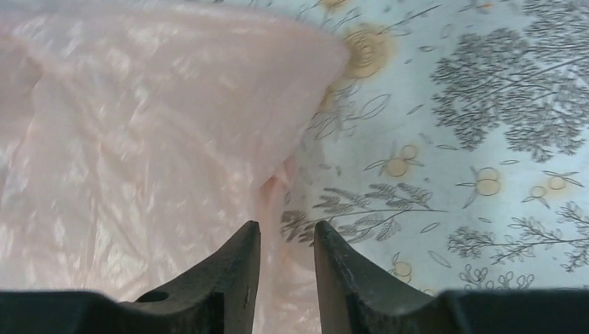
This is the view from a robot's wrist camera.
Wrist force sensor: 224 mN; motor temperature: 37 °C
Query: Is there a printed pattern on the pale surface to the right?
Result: Yes, a plant-like pattern.
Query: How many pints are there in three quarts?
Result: There are six pints in three quarts.
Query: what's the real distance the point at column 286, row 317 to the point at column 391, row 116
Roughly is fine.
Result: ~15 centimetres
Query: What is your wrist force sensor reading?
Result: My wrist force sensor reads 224 mN.
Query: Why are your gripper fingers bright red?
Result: They're black, not red.
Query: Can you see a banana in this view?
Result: No, there is no banana in view.
